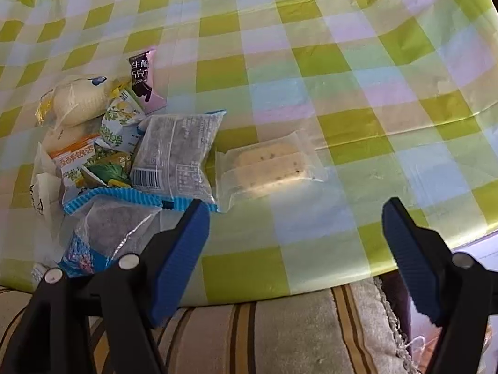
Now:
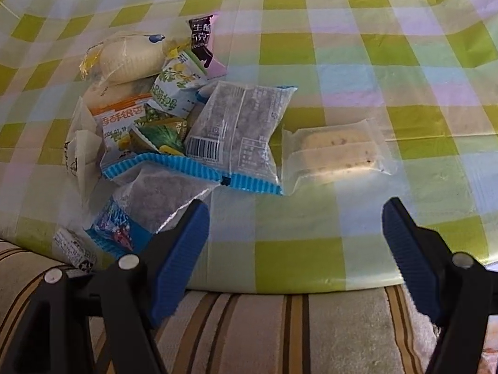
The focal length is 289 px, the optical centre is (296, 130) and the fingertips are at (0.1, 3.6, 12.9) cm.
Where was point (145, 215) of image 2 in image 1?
[102, 243]
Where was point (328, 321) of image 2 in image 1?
[272, 325]
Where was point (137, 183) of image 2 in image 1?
[91, 216]
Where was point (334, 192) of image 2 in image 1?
[269, 204]
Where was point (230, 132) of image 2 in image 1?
[165, 161]
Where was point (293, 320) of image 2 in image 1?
[240, 326]
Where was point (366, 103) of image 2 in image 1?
[297, 115]
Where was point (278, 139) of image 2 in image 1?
[212, 162]
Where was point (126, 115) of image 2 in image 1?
[79, 155]
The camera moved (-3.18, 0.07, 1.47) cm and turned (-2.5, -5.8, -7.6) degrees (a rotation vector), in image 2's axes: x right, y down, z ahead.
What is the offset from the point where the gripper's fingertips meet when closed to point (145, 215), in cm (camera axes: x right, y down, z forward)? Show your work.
Match in image 1: (102, 243)
Lens distortion: too large to triangulate
Depth ≈ 14.4 cm
Right of the camera ≈ -8.6 cm
Down from the camera ≈ 4.8 cm
From the fingertips = (right, down, depth) − fingertips = (-8.6, 4.8, 14.4) − (0.1, 3.6, 12.9) = (-8.7, 1.2, 1.5) cm
Between the fingers? no
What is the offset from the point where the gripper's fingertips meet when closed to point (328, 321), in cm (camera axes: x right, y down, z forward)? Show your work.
Match in image 1: (272, 325)
Lens distortion: too large to triangulate
Depth ≈ 13.5 cm
Right of the camera ≈ 1.8 cm
Down from the camera ≈ 10.6 cm
From the fingertips = (right, down, depth) − fingertips = (1.8, 10.6, 13.5) − (0.1, 3.6, 12.9) = (1.7, 7.0, 0.6) cm
Between the fingers? no
